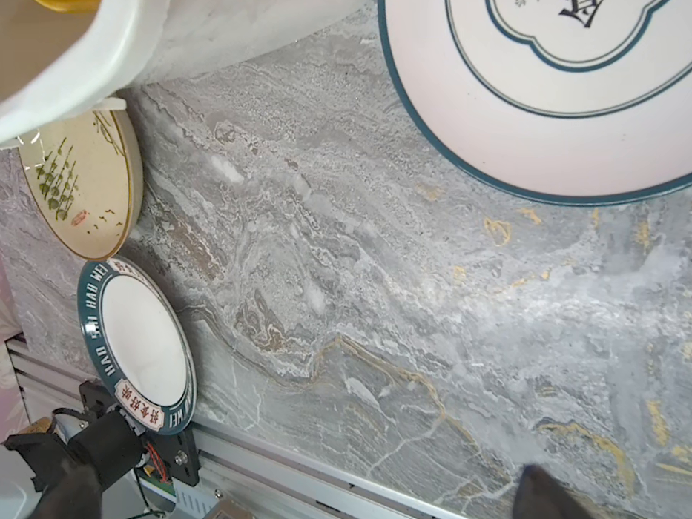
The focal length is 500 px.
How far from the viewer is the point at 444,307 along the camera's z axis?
1.019 feet

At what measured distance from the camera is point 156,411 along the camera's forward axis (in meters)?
0.517

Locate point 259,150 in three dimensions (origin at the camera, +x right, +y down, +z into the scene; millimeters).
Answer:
(-62, -73, 343)

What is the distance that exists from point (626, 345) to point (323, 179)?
186 mm

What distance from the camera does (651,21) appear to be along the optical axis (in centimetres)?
20.8

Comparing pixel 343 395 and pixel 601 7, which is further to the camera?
pixel 343 395

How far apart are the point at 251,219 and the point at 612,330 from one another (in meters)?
0.236

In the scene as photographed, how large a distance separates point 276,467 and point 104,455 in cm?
19.6

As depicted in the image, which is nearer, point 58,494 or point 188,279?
point 58,494

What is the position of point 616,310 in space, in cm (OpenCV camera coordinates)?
(13.1, 2.2, 26.1)

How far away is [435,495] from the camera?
0.365 meters

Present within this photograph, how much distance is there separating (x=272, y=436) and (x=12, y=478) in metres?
0.222

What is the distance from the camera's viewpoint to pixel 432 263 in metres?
0.304

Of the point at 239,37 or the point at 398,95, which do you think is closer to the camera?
the point at 239,37

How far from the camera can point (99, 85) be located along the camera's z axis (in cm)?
13.8

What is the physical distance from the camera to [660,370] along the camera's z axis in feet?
0.854

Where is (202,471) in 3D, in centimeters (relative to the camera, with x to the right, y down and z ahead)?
(-14.9, 20.0, 52.1)

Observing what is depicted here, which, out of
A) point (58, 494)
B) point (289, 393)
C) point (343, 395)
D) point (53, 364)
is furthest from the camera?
point (53, 364)

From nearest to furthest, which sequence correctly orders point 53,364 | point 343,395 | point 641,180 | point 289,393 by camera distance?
point 641,180
point 343,395
point 289,393
point 53,364

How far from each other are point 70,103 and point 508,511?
0.328 meters

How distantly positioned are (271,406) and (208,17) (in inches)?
12.79

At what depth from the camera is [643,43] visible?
21.2 centimetres

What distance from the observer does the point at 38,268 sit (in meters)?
0.589
